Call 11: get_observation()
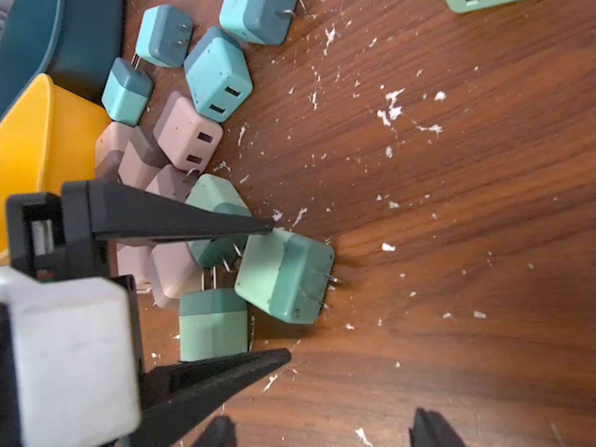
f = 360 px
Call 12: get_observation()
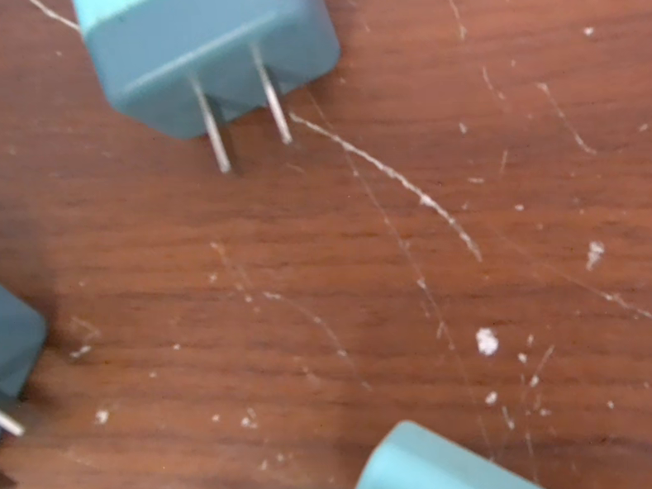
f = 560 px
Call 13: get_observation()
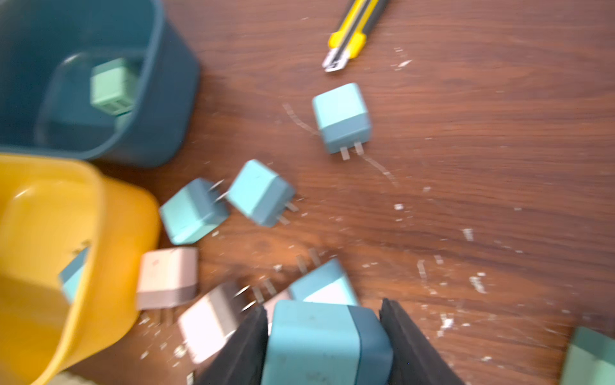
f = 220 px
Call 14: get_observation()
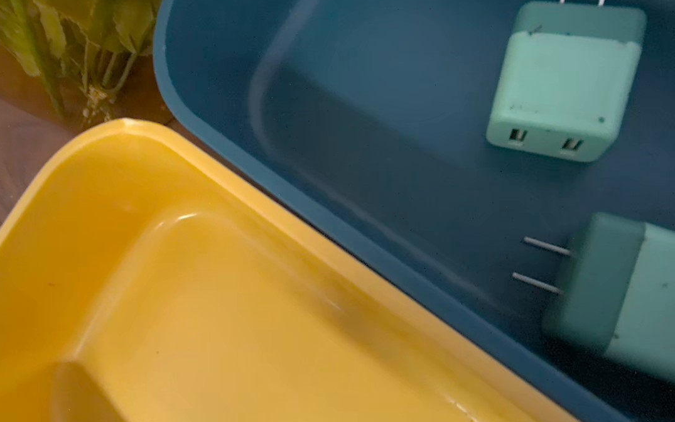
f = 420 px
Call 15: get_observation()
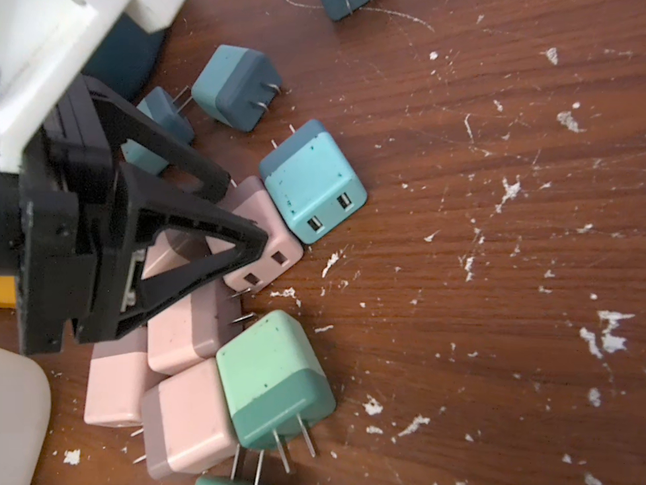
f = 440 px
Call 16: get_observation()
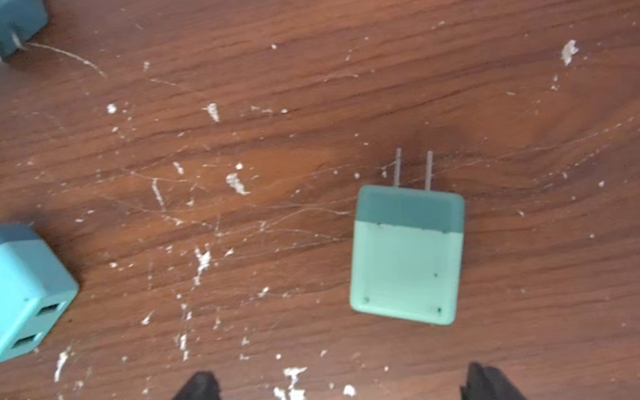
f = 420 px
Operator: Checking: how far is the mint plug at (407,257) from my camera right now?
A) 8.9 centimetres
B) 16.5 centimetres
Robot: B) 16.5 centimetres
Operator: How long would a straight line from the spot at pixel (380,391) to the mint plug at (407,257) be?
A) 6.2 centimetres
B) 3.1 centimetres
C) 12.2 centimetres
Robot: A) 6.2 centimetres
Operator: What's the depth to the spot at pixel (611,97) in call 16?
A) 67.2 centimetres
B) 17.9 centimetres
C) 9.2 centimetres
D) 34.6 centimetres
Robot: B) 17.9 centimetres
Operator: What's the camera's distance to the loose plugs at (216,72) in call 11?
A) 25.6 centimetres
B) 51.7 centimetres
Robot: A) 25.6 centimetres
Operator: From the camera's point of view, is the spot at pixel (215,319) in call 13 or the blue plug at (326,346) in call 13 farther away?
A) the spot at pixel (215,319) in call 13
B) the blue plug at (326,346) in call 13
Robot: A) the spot at pixel (215,319) in call 13
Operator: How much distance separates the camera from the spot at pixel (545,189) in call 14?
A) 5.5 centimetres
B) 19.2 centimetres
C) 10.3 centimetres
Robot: B) 19.2 centimetres
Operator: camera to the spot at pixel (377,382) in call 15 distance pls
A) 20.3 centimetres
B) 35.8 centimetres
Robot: A) 20.3 centimetres
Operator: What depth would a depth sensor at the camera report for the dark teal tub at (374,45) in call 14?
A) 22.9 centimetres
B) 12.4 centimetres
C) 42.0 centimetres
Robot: A) 22.9 centimetres
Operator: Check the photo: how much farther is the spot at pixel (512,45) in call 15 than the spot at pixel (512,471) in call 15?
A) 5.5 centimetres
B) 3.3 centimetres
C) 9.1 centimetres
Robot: C) 9.1 centimetres
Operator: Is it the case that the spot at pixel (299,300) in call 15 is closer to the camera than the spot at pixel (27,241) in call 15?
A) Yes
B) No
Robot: B) No
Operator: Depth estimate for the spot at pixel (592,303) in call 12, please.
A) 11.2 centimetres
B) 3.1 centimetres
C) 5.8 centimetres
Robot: A) 11.2 centimetres
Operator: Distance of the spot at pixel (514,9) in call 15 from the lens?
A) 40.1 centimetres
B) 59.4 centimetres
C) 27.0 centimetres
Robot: C) 27.0 centimetres
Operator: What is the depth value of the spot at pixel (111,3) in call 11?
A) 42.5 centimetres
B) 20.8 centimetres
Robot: A) 42.5 centimetres
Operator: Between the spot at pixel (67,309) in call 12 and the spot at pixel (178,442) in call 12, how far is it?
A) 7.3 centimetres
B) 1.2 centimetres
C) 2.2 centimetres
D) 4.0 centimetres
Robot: D) 4.0 centimetres
